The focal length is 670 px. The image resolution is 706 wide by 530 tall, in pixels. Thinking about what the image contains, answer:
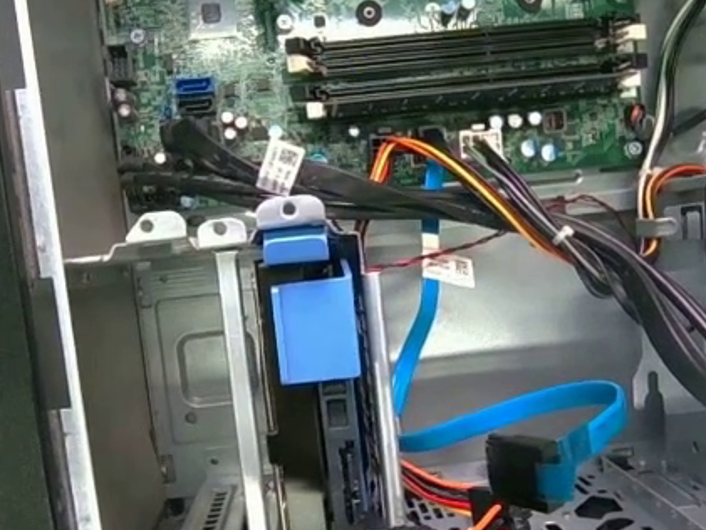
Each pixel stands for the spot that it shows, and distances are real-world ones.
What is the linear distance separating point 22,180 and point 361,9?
0.199m

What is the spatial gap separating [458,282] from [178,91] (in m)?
0.150

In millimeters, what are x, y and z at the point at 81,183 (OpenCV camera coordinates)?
(-98, -29, 238)

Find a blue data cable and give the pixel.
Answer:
(542, 453)

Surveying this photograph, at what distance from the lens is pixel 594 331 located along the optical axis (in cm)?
33.8

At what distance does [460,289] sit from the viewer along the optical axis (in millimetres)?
334

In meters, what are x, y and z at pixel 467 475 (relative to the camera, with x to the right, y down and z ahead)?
(0.058, 0.107, 0.333)

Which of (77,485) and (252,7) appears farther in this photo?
(252,7)

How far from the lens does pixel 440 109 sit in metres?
0.306

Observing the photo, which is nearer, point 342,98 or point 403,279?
point 342,98

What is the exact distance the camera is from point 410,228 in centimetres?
29.5

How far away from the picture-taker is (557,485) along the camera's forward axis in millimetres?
179

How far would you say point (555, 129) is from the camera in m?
0.314

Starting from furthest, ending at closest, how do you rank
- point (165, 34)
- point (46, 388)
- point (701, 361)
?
point (165, 34), point (701, 361), point (46, 388)

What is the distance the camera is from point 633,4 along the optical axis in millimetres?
318

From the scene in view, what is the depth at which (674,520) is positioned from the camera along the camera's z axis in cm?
25.9

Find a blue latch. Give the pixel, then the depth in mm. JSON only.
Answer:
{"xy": [307, 311], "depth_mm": 171}

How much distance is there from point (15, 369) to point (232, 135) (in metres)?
0.174

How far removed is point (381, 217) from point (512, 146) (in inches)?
3.57
